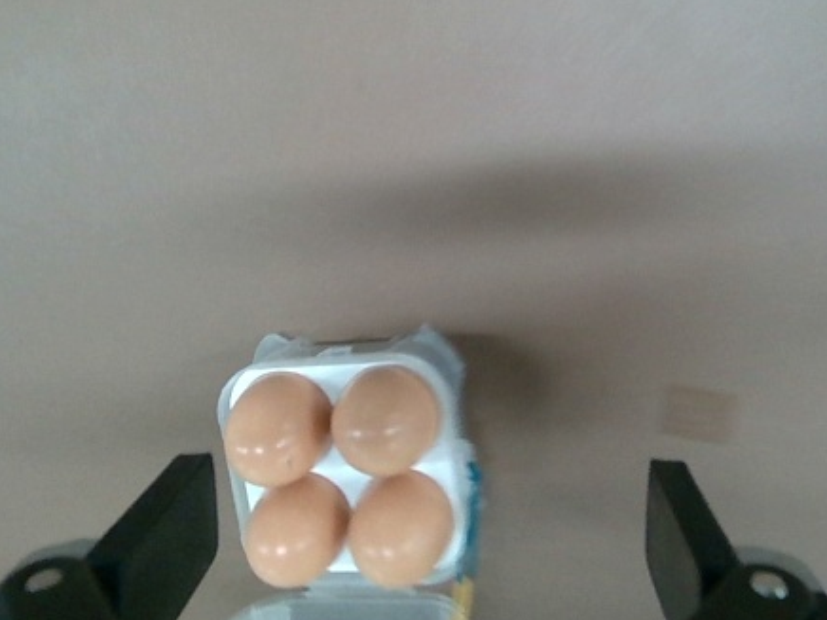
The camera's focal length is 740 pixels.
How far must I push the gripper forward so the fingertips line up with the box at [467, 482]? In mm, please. 126 millimeters
